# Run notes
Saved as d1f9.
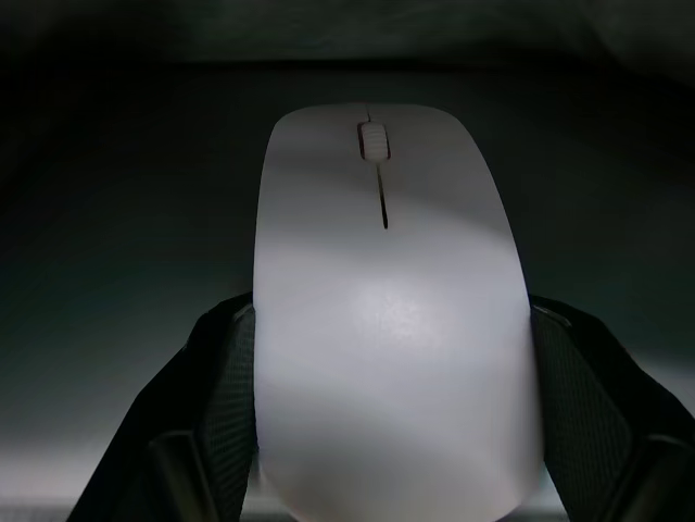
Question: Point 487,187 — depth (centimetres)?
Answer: 9.9

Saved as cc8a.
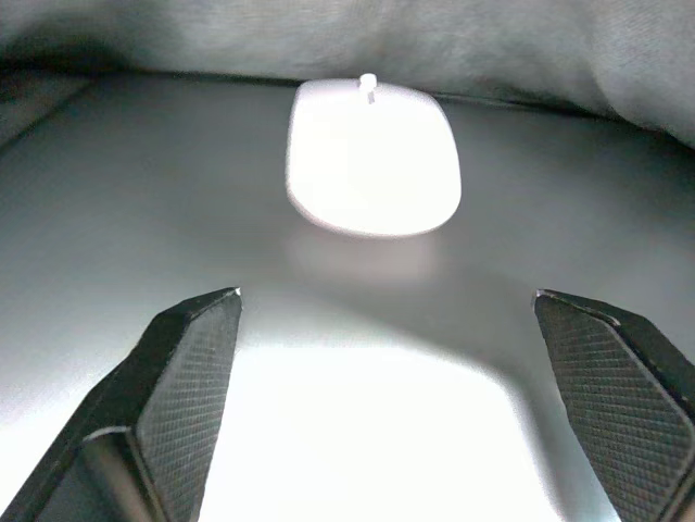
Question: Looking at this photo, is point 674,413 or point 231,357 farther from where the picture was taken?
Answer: point 231,357

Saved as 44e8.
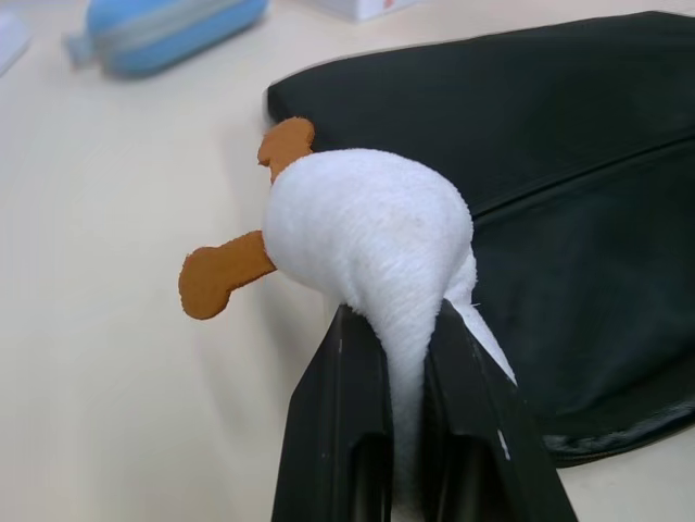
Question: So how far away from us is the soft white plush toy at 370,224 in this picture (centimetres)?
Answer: 7.3

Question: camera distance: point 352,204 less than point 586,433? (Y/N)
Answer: Y.

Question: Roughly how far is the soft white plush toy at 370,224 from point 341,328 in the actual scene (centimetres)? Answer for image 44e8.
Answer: 1.8

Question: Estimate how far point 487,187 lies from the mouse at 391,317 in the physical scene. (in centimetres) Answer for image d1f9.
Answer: 4.1

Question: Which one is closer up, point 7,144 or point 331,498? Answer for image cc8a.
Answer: point 331,498

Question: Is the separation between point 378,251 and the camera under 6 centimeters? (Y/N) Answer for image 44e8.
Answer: N.

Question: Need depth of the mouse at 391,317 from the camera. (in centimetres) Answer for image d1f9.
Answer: 8.1

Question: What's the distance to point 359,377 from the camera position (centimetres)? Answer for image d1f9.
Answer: 7.7

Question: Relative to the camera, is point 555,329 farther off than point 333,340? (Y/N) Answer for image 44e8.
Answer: Y.

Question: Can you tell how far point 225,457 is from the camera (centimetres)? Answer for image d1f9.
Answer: 6.6

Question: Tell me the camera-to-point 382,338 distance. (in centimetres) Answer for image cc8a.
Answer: 10.5

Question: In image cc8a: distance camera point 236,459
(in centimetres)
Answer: 8.5

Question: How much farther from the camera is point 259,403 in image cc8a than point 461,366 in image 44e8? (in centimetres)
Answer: 3.2

